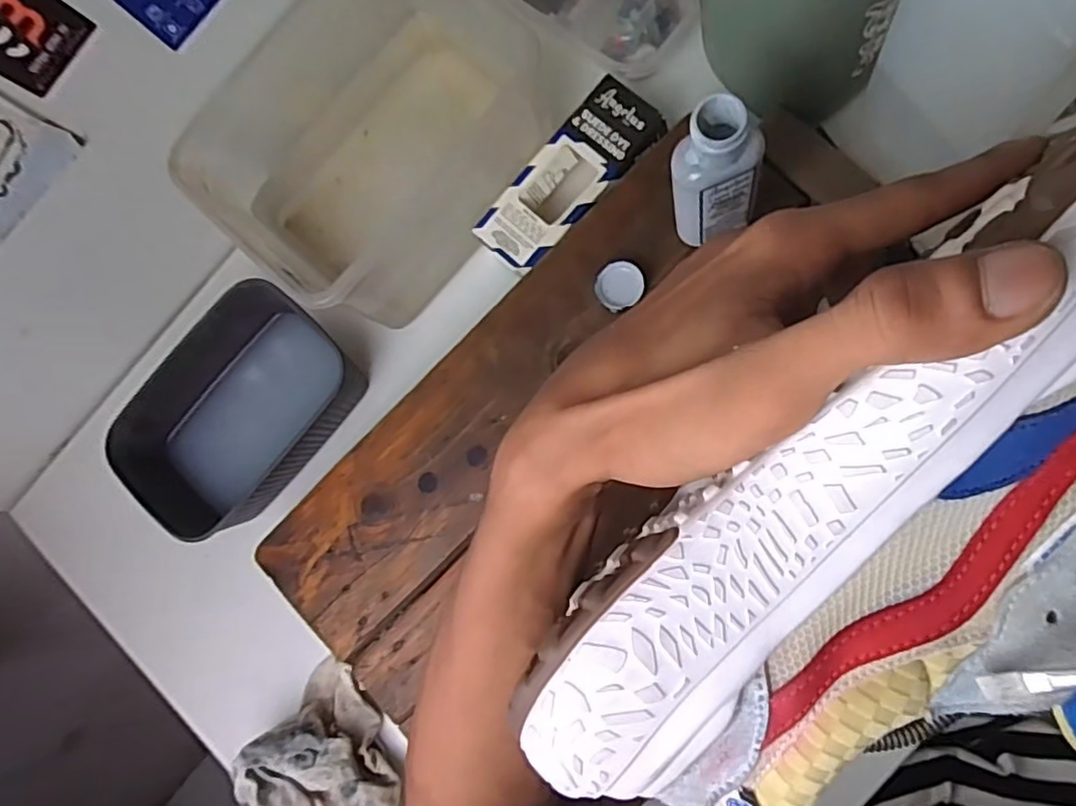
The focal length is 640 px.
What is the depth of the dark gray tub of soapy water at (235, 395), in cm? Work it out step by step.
Opposite edges: (319, 323), (144, 510)
Real span ≈ 18.4 cm
Apparent span = √((319 - 144)² + (510 - 323)²) = 256 px
Depth = focal length · real span / apparent span = 640 · 18.4 / 256 = 46.0 cm
